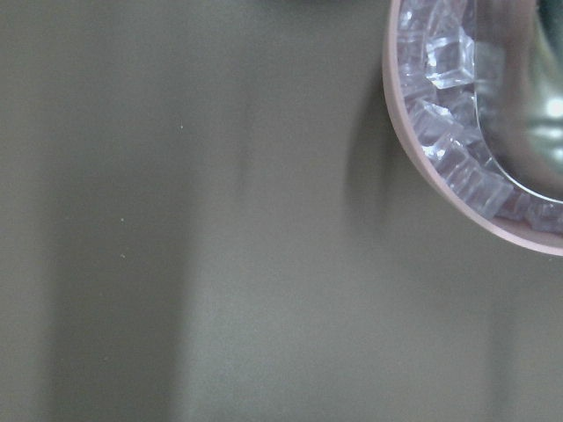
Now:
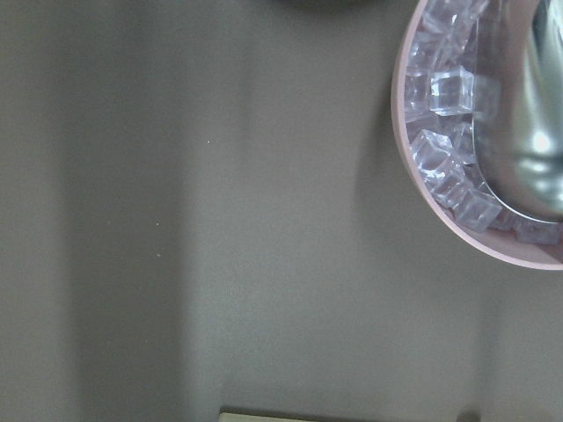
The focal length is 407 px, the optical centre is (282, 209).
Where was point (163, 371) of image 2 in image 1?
[125, 396]
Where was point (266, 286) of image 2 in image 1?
[246, 294]
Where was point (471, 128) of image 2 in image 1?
[473, 98]
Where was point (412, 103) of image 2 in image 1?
[406, 71]
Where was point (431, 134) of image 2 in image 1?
[429, 104]
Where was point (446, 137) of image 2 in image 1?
[446, 109]
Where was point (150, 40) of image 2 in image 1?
[123, 18]
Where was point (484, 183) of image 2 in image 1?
[491, 159]
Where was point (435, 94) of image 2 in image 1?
[432, 63]
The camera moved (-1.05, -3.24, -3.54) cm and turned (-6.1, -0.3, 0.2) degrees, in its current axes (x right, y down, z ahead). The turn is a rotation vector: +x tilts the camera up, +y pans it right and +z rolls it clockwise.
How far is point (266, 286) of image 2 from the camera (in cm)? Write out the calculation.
Match in image 1: (246, 294)
Lens distortion: small
With the camera's turn undone = (246, 294) rotated by (6.1, 0.3, -0.2) degrees = (249, 250)
Disparity in y = 250 - 286 = -36 px
Pixels from centre = 250 - 209 = 41 px
Depth = (focal length * move down - pixels from centre * move ahead) / disparity = (407 * (-3.24) - 41 * (-3.54)) / (-36) = (-1318.68 - (-145.14)) / (-36) = -1173.54 / (-36) = 32.6 cm
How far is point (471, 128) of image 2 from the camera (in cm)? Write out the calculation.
Match in image 1: (473, 98)
Lens distortion: small
With the camera's turn undone = (473, 98) rotated by (6.1, 0.3, -0.2) degrees = (482, 49)
Disparity in y = 49 - 128 = -79 px
Pixels from centre = 49 - 209 = -160 px
Depth = (focal length * move down - pixels from centre * move ahead) / disparity = (407 * (-3.24) - (-160) * (-3.54)) / (-79) = (-1318.68 - 566.4) / (-79) = -1885.08 / (-79) = 23.9 cm
